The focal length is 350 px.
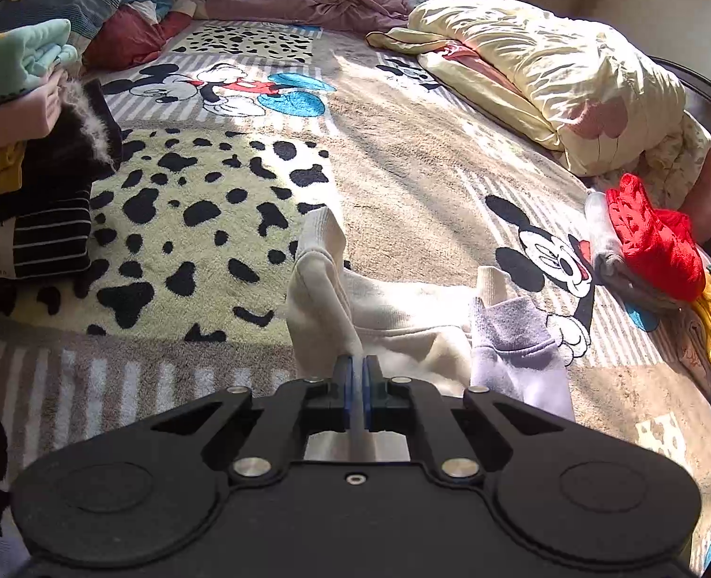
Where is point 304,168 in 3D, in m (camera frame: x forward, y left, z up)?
(0.348, 0.053, 0.125)

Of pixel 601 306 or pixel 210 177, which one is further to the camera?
pixel 601 306

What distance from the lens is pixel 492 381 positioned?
8.82 inches

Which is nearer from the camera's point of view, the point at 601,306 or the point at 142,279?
the point at 142,279

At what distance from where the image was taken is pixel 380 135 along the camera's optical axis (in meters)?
0.44

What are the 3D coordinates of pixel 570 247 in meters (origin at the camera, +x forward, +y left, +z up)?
(0.423, -0.299, 0.057)

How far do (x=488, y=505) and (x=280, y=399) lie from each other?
0.197 feet

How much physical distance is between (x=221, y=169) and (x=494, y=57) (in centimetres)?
73.1

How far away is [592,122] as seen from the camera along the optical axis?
1.810ft

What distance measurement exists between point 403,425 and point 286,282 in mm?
176

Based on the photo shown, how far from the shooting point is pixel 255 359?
21.2 cm

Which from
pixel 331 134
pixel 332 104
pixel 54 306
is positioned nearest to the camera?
pixel 54 306

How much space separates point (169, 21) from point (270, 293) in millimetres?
786

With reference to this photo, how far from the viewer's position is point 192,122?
34.6 centimetres

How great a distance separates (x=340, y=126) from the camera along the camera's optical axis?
1.405 feet

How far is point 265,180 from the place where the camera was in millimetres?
318

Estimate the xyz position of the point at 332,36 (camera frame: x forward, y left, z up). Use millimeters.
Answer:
(773, 62, 685)

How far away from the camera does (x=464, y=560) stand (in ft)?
0.13

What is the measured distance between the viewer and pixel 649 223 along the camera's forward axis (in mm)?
356

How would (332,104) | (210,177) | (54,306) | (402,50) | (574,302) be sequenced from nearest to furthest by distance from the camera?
(54,306), (210,177), (574,302), (332,104), (402,50)

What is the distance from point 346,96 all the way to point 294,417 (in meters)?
0.54

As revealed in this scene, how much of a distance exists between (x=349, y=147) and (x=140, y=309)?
0.30 meters
